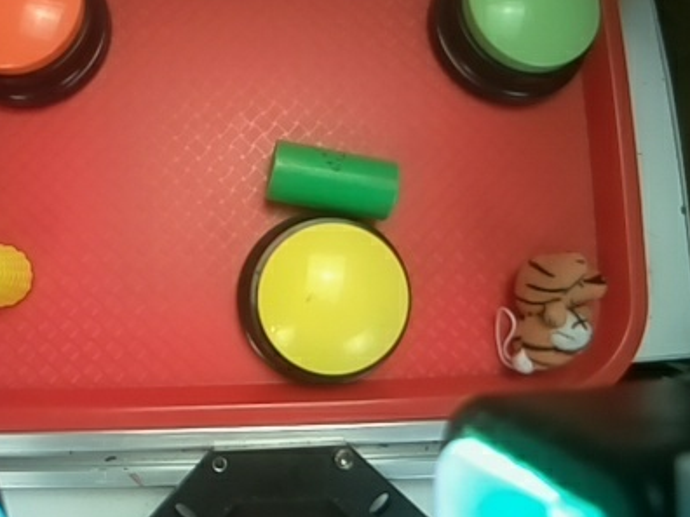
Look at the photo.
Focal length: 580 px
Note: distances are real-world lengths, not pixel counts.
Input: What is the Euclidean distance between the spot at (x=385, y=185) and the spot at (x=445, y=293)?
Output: 6.7 cm.
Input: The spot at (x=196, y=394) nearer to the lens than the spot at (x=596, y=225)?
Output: Yep.
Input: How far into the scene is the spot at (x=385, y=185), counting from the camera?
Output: 27.4 cm.
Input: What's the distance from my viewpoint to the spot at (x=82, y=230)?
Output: 27.1 cm.
